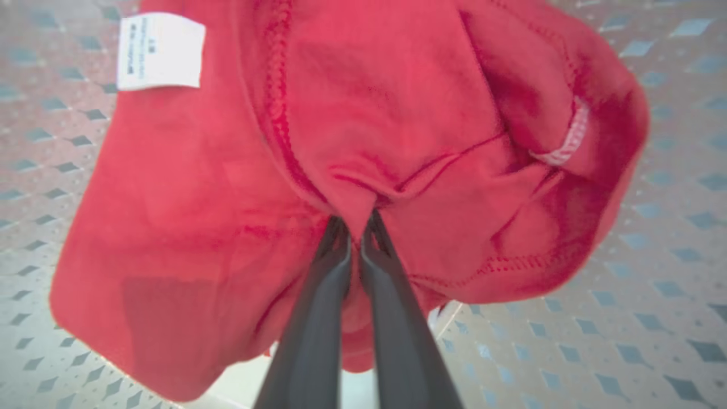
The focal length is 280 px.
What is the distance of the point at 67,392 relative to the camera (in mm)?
120

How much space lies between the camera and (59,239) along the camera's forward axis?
0.126m

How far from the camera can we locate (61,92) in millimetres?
99

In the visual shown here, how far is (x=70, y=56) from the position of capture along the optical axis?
9.4cm

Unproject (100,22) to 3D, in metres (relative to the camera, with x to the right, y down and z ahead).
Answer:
(-0.097, -0.063, 0.095)

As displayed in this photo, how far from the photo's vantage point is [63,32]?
8.8 centimetres

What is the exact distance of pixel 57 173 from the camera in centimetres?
11.3

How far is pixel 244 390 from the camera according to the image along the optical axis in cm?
15.6

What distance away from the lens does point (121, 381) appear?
14.1 cm

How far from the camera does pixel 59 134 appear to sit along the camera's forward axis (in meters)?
0.107
